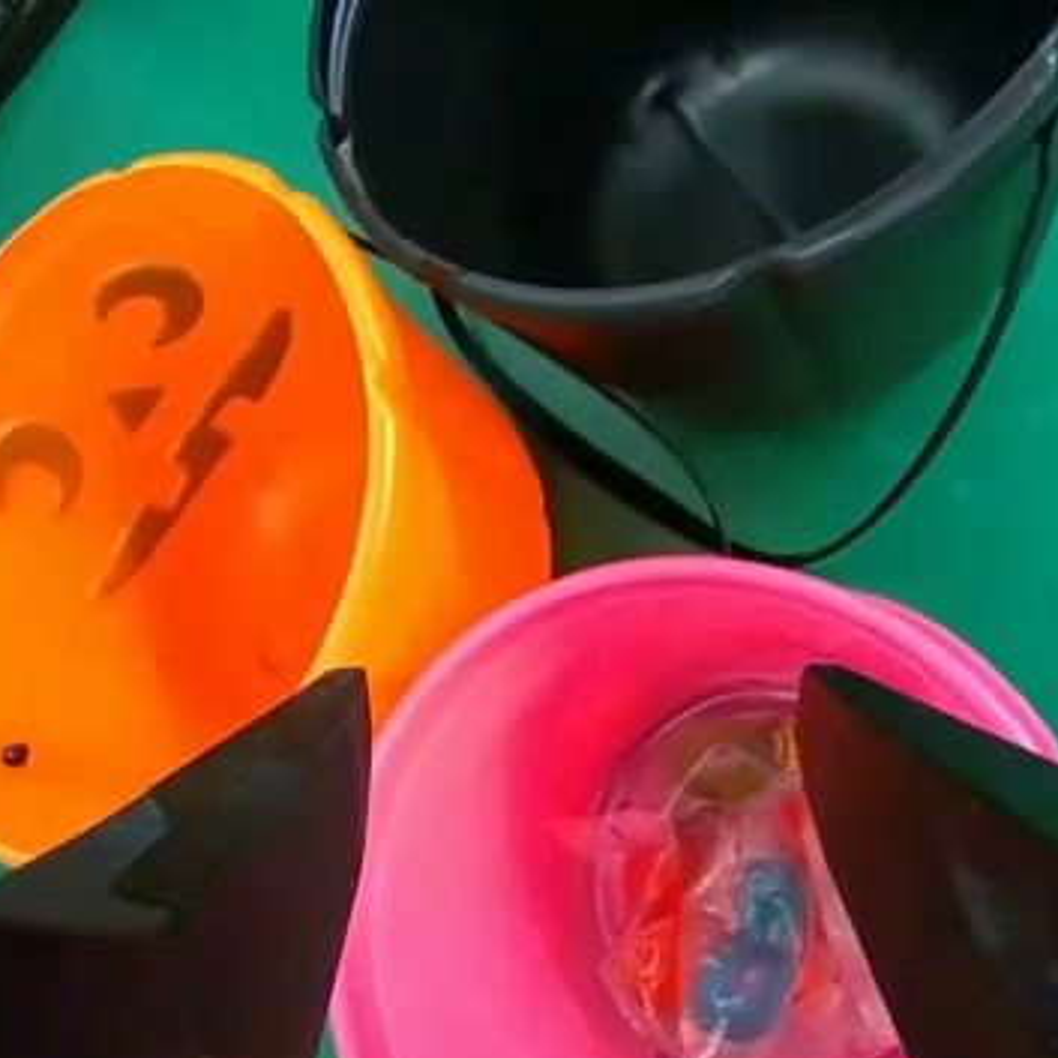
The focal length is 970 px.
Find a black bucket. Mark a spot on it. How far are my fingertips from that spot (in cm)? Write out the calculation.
Where the fingertips would meet: pixel (602, 708), depth ≈ 10.9 cm
Black bucket: pixel (720, 190), depth ≈ 32.1 cm
Forward = object depth − fingertip depth = 32.1 − 10.9 = 21.2 cm
Right of the fingertips ≈ 6.0 cm
Down from the fingertips ≈ -13.6 cm
Straight-line distance = √(forward² + right² + down²) = √(21.2² + 6.0² + (-13.6)²) = 25.9 cm
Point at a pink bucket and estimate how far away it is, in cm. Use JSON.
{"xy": [469, 1002], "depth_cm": 22.8}
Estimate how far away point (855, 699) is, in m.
0.095
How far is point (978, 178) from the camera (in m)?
0.172
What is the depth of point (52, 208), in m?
0.276
